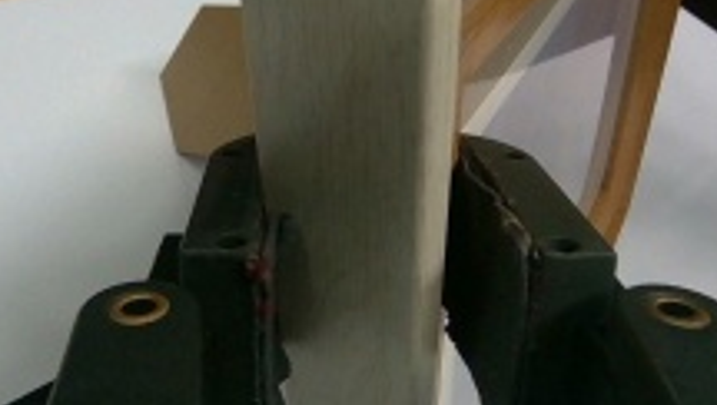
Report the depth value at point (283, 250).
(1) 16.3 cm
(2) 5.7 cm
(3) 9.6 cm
(3) 9.6 cm

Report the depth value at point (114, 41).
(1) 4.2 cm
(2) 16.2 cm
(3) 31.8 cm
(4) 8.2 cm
(3) 31.8 cm

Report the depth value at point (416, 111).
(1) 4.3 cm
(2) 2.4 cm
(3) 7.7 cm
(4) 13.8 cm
(3) 7.7 cm

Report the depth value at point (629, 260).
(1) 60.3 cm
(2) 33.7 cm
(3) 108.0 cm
(2) 33.7 cm

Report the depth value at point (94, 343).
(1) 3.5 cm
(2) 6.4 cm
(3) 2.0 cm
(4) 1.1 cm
(2) 6.4 cm

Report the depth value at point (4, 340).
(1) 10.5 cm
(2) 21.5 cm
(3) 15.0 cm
(2) 21.5 cm

